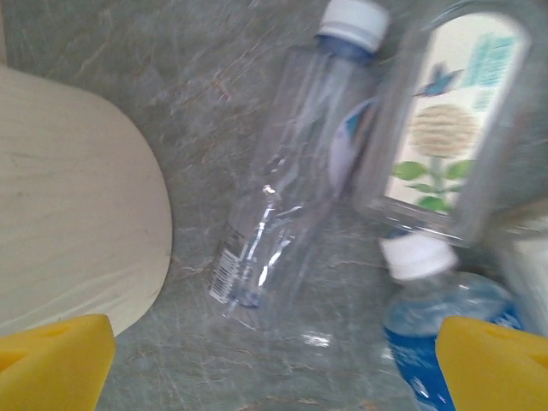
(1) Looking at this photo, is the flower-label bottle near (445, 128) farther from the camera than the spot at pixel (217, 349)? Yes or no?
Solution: No.
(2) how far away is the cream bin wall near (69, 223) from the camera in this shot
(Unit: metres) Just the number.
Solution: 0.17
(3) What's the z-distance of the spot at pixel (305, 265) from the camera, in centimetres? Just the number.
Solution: 23
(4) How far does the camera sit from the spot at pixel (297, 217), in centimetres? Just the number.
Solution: 18
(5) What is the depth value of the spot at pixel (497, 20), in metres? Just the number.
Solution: 0.12
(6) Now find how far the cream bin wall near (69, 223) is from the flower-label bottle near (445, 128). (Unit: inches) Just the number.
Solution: 7
